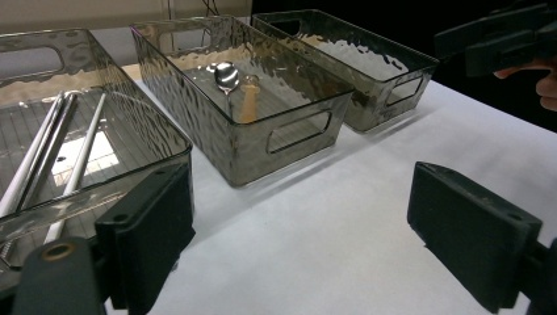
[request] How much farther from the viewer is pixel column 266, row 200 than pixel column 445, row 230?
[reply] It's 7.5 inches farther away.
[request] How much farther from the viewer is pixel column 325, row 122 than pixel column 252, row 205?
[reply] It's 3.7 inches farther away.
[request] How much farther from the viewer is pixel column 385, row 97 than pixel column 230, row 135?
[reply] It's 4.6 inches farther away.
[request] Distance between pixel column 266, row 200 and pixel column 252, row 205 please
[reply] Just about 0.6 inches.
